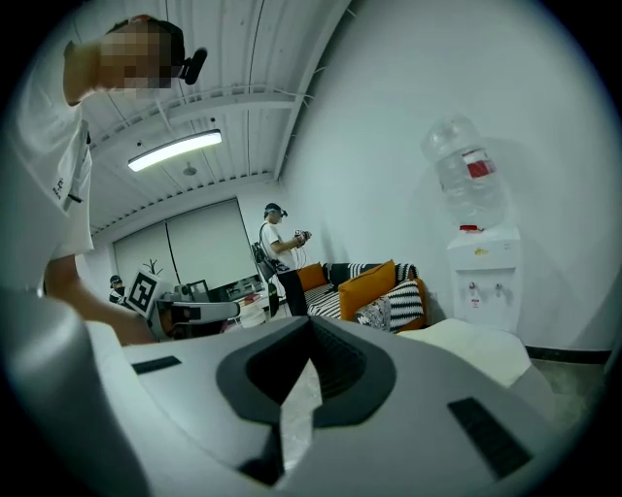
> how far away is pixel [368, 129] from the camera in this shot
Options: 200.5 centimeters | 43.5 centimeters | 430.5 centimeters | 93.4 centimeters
93.4 centimeters
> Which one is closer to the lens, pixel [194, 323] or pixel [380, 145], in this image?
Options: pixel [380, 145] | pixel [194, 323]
pixel [194, 323]
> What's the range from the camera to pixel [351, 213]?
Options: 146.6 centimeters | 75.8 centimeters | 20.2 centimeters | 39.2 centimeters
146.6 centimeters
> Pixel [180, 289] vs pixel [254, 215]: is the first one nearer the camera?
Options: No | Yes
Yes
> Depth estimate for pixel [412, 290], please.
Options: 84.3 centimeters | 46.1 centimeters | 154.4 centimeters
84.3 centimeters
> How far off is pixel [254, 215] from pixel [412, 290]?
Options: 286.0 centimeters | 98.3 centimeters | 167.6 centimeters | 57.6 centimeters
286.0 centimeters
